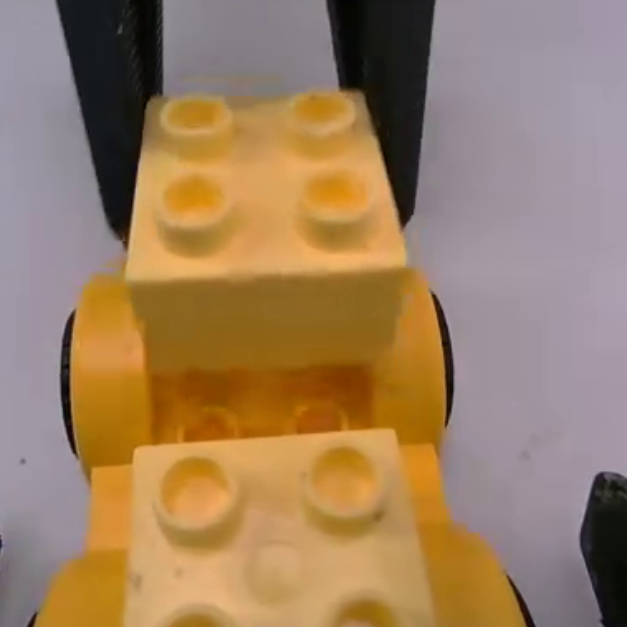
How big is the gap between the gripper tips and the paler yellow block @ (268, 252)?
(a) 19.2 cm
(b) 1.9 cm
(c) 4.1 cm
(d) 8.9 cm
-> c
